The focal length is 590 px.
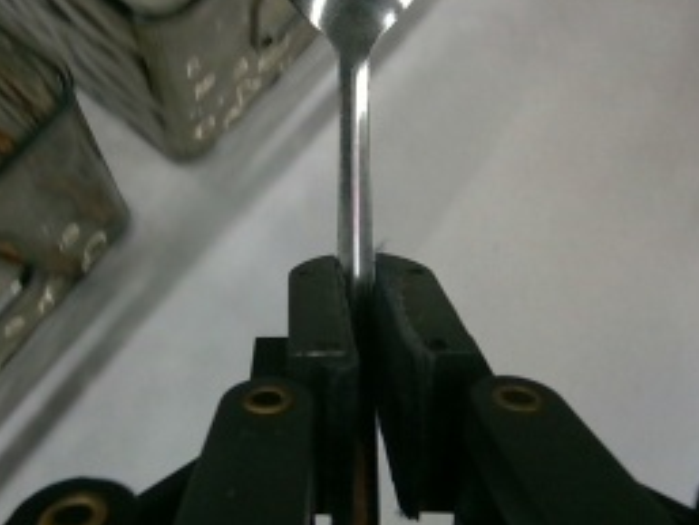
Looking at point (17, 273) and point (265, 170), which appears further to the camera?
point (265, 170)

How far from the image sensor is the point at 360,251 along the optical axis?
93 mm

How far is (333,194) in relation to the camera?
20.7cm

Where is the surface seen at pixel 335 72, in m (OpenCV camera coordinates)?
(-0.006, -0.071, 0.222)

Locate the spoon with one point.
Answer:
[357, 102]

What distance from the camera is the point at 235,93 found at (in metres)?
0.189

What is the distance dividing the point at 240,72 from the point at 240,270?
0.063 m

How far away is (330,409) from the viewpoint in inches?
2.81

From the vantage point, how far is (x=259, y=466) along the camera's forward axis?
5.6cm

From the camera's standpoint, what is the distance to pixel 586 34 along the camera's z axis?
24.4 centimetres

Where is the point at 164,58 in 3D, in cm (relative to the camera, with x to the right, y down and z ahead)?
(-4.6, -5.1, 14.3)

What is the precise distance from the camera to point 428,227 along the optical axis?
8.21 inches

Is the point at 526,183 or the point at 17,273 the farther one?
the point at 526,183

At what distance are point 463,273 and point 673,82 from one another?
122mm

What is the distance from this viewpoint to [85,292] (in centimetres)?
18.4

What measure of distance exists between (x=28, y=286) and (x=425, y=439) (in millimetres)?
129

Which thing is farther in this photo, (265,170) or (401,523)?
(265,170)
